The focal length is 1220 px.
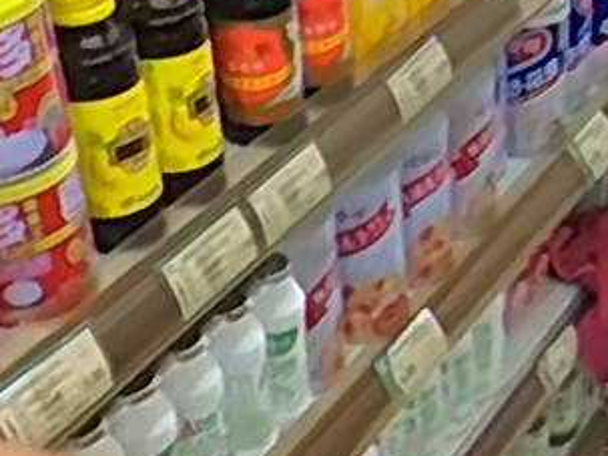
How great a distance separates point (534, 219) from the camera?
103.1 centimetres

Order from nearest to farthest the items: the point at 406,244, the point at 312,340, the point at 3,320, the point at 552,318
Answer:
1. the point at 3,320
2. the point at 312,340
3. the point at 406,244
4. the point at 552,318

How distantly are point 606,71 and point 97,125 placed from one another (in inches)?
25.36

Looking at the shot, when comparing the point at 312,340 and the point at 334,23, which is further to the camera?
the point at 312,340

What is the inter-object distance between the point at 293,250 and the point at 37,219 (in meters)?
0.229

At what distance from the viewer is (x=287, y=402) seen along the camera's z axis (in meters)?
0.713

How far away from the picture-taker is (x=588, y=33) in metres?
1.020

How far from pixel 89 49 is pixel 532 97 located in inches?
19.98

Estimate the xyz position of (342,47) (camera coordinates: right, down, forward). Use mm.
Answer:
(20, -95, 638)

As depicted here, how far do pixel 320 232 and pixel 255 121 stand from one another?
0.376ft

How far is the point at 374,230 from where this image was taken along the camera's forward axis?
761 millimetres

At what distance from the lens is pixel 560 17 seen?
0.929m

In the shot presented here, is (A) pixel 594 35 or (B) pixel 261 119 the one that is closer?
(B) pixel 261 119

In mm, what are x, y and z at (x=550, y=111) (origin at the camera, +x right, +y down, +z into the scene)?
(192, -91, 956)

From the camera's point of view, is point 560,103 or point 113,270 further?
point 560,103

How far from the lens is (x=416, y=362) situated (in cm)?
80.6

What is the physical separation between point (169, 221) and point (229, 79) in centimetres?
8.2

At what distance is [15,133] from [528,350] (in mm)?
685

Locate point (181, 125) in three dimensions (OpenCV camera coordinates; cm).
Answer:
(-5.7, -4.7, 56.0)

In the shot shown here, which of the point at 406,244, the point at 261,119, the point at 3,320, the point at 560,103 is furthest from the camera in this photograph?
the point at 560,103

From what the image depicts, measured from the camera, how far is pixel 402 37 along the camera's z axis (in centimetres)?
69.3

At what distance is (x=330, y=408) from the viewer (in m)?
0.757

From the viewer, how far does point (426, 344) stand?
0.813 m
